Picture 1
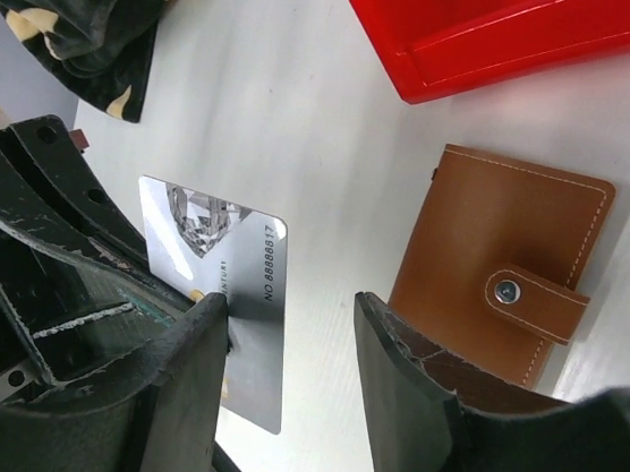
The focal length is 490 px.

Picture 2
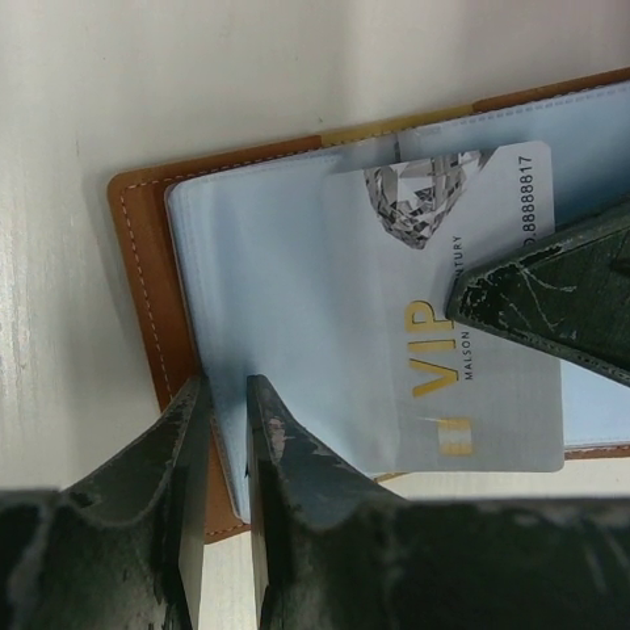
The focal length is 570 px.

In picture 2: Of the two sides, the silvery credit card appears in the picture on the right.
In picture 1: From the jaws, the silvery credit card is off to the left as seen in the photo.
